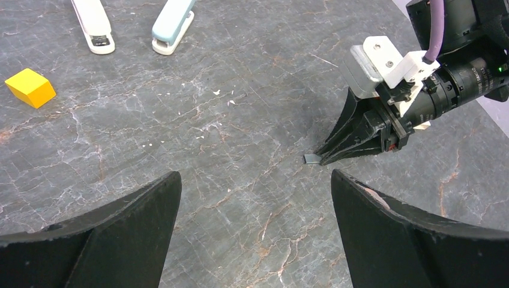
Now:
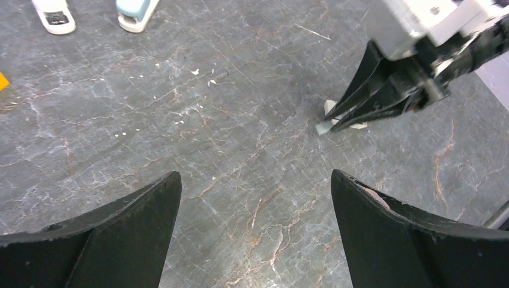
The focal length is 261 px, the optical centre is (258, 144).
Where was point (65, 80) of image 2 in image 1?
[102, 94]
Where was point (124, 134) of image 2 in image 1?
[150, 145]
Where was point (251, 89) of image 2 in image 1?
[267, 111]
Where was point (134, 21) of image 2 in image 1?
[166, 45]
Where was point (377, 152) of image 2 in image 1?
[383, 175]
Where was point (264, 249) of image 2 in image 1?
[272, 260]
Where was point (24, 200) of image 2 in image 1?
[60, 198]
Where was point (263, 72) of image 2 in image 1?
[278, 96]
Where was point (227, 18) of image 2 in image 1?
[247, 45]
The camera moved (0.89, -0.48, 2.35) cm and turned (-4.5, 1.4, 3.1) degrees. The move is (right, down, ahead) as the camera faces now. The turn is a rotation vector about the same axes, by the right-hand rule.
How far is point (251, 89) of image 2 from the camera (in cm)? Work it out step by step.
In image 1: (267, 111)
Lens distortion: small
With the camera's turn undone = (267, 111) rotated by (4.5, -1.4, -3.1) degrees = (258, 90)
Disparity in x = 258 - 251 = 7 px, too small to triangulate
Depth by eye ≈ 34.7 cm
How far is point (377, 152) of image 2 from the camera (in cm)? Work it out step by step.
In image 1: (383, 175)
Lens distortion: small
With the camera's turn undone = (383, 175) rotated by (4.5, -1.4, -3.1) degrees = (376, 148)
Disparity in y = 148 - 152 = -4 px, too small to triangulate
Depth by eye ≈ 37.2 cm
